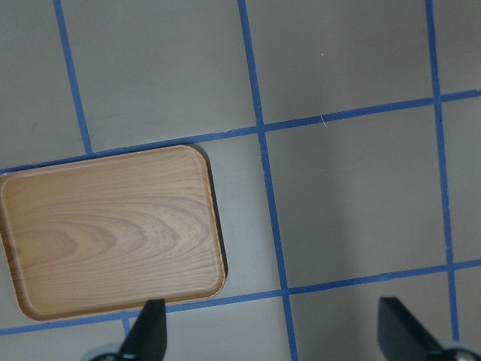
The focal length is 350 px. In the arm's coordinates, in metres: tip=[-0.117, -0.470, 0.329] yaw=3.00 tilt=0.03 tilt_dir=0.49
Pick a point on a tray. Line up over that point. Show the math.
Tray: pixel (113, 233)
Spot straight below the gripper: (257, 193)
Offset right in the picture ≈ -0.206 m
Offset up in the picture ≈ -0.057 m
Picture right, in the arm's axes = (cos(yaw), sin(yaw)) = (cos(3.00), sin(3.00)) = (-0.990, 0.141)
Picture up, in the arm's axes = (-sin(yaw), cos(yaw)) = (-0.141, -0.990)
Move = offset right × picture right + offset up × picture up = -0.206 × (-0.990, 0.141) + (-0.057) × (-0.141, -0.990) = (0.212, 0.027) m
Target = tip + move = (-0.117, -0.470) + (0.212, 0.027) = (0.095, -0.443) m
Length of the move = √(0.212² + 0.027²) = 0.214 m
Lined up to begin with (within 0.02 m)? 0.214 ≥ 0.02, so no
